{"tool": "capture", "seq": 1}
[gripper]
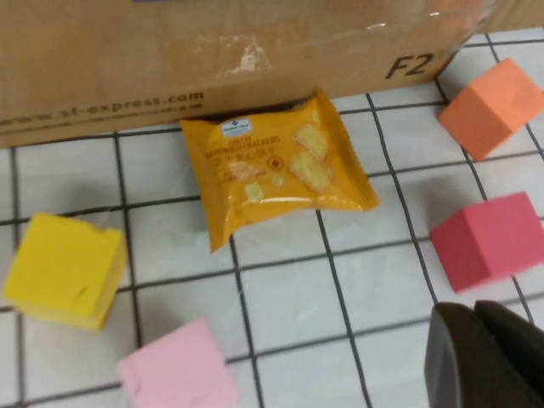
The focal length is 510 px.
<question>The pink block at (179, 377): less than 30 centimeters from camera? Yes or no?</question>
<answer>Yes.</answer>
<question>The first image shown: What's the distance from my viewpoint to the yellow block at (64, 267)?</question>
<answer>Roughly 19.6 centimeters.</answer>
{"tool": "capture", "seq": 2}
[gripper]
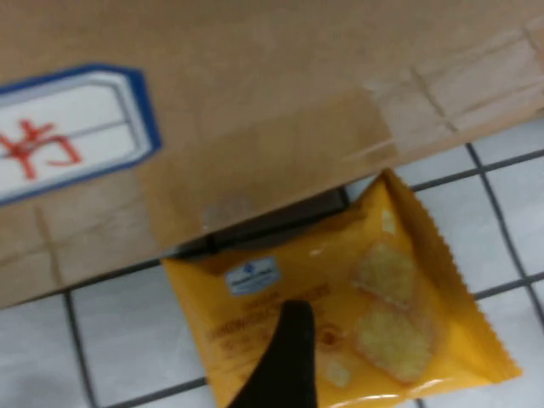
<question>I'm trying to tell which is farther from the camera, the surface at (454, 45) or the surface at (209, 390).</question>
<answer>The surface at (209, 390).</answer>
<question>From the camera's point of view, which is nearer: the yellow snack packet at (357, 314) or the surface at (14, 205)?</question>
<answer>The surface at (14, 205).</answer>
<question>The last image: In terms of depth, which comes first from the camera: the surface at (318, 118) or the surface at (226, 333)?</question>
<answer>The surface at (318, 118).</answer>
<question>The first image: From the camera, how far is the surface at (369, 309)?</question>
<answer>Roughly 24.8 centimeters.</answer>
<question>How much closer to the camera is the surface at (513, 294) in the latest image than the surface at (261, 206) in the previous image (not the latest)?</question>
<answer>6.8 centimeters.</answer>
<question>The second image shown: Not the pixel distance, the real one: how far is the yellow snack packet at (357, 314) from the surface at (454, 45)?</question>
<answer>Roughly 8.0 centimeters.</answer>
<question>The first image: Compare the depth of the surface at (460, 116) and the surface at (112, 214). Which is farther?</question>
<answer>The surface at (460, 116).</answer>
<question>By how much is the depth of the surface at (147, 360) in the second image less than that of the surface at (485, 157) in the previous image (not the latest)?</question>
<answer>13.6 centimeters.</answer>
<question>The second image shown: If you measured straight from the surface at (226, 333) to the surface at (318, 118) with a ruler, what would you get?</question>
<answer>Roughly 7.4 centimeters.</answer>
